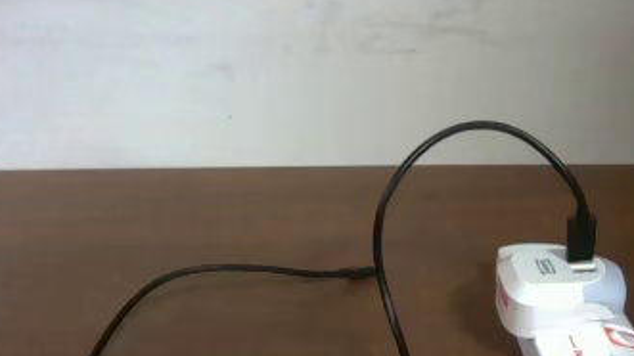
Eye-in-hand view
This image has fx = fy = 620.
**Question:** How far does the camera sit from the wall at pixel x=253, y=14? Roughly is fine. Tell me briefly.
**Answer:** The wall at pixel x=253, y=14 sits about 573 mm away.

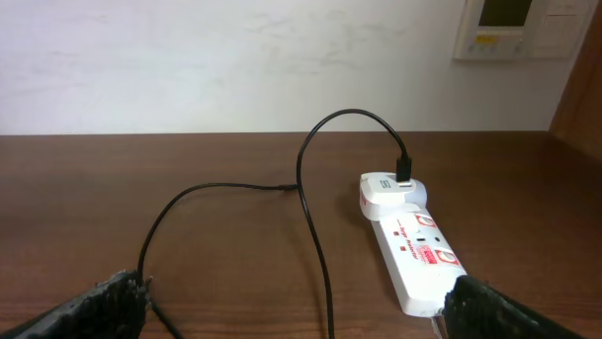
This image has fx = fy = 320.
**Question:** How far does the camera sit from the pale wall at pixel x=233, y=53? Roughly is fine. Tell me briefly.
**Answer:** The pale wall at pixel x=233, y=53 sits about 547 mm away.

